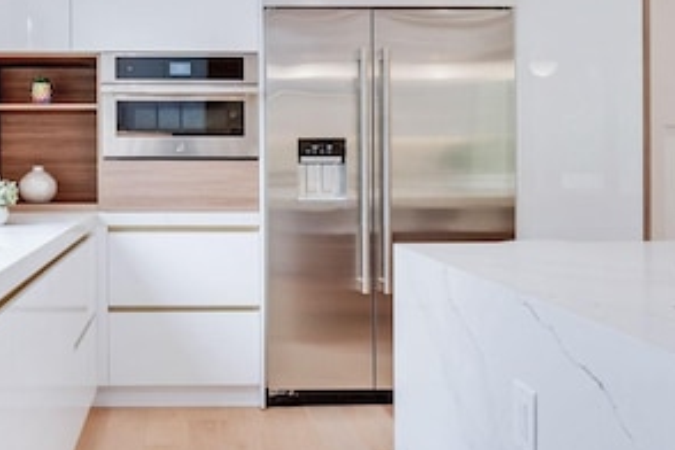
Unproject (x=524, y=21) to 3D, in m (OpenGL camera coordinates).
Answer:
(0.81, 0.92, -3.23)

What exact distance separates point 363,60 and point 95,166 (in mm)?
1378

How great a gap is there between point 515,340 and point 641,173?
236cm

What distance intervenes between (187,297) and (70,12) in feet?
4.50

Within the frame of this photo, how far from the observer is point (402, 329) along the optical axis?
6.11ft

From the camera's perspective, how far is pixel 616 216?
339 centimetres

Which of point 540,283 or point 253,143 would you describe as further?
point 253,143

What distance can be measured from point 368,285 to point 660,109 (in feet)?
10.7

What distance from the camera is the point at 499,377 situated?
1.37 meters

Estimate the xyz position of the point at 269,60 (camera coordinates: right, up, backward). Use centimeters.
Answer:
(-31, 72, -296)

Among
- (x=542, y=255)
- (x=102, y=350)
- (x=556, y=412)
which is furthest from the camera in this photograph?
(x=102, y=350)

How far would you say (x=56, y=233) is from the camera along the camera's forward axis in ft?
6.80

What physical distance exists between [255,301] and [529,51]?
5.44 ft

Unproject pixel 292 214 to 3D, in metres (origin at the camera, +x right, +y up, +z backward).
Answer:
(-0.21, 0.05, -3.05)

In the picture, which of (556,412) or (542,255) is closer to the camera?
(556,412)

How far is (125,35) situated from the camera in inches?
114

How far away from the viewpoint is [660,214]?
5350 mm

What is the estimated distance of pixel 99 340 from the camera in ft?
9.49

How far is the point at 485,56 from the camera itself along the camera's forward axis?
10.4 ft

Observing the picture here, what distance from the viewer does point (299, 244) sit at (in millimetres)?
3068

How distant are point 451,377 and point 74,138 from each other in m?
2.32

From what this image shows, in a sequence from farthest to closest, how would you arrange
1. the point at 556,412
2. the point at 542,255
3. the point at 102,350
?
the point at 102,350, the point at 542,255, the point at 556,412
